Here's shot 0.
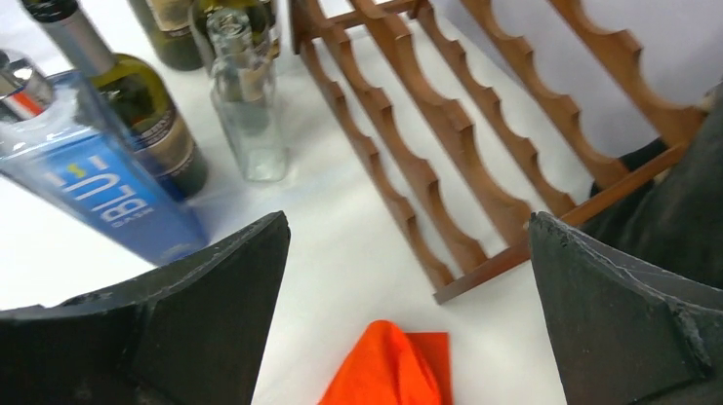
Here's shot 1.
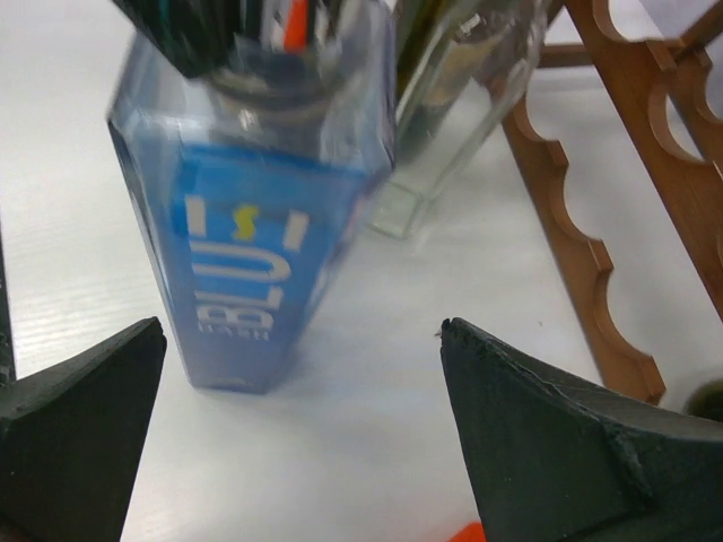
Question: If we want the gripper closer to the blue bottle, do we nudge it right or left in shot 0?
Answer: left

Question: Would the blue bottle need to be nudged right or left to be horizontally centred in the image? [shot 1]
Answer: right

